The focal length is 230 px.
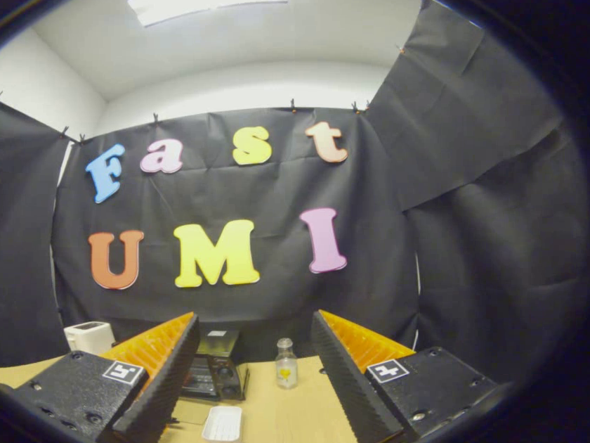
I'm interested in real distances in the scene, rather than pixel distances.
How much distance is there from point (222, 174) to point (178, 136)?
1.261 feet

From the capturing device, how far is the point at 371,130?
1.177 metres

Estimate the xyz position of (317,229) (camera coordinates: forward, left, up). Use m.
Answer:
(0.955, -0.095, -0.038)

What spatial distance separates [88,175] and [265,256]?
42.18 inches

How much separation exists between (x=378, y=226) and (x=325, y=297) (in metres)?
0.426

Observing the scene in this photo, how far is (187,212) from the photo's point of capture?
91.5 centimetres

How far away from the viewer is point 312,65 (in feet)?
6.412

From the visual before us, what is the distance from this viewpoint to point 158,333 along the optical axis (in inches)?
3.82

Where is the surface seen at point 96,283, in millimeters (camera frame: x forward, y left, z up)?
(677, 870, -323)

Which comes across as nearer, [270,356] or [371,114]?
[270,356]

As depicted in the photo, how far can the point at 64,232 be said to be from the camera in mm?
672

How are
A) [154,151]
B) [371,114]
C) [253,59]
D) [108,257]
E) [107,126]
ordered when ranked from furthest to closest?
[253,59]
[107,126]
[371,114]
[154,151]
[108,257]

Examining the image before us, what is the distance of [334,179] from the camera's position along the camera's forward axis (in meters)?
1.049

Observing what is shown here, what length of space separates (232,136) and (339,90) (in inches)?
55.15

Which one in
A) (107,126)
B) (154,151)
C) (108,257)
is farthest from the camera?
(107,126)

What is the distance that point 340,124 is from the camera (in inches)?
46.80

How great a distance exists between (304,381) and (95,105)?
3.008 m

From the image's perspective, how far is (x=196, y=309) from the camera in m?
0.790

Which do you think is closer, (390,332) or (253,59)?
(390,332)

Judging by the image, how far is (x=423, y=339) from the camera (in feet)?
2.496

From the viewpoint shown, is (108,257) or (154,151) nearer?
(108,257)

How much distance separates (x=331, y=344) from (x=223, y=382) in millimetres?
488

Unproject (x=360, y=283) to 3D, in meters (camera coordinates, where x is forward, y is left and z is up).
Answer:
(0.911, -0.292, -0.296)
